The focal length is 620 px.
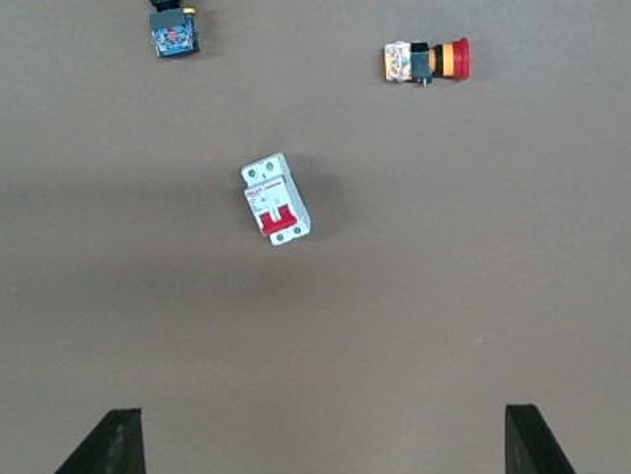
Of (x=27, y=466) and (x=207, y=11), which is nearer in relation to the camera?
(x=207, y=11)

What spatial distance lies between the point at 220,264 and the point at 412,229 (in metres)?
0.195

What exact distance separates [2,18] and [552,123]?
530mm

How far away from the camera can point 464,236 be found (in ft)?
1.968

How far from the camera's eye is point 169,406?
2.195 ft

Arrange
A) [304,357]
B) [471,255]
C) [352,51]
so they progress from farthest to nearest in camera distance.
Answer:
[304,357] → [471,255] → [352,51]

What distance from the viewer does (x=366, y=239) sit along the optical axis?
60.9 cm

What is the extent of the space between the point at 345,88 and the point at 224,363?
30.6 centimetres

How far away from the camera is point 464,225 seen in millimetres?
597

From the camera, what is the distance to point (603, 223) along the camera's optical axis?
58.6 cm

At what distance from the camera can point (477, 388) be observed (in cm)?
63.8

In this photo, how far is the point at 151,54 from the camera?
0.582 meters

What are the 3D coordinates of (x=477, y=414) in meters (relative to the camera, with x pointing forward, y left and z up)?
(0.645, -0.170, -0.185)

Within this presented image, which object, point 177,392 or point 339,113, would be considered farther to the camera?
point 177,392

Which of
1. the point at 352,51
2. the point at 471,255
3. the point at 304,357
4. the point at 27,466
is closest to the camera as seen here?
the point at 352,51

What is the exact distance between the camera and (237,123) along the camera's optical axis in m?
0.592

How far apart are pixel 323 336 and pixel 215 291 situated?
4.65 inches

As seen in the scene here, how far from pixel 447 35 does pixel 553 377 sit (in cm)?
36.3

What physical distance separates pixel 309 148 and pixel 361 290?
0.151 meters

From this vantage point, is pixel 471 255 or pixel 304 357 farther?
pixel 304 357

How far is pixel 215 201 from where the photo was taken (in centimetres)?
61.2

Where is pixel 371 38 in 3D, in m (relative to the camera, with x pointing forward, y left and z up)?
(0.562, -0.052, 0.185)

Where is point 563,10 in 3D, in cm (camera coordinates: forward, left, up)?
(54.1, -23.1, 21.1)
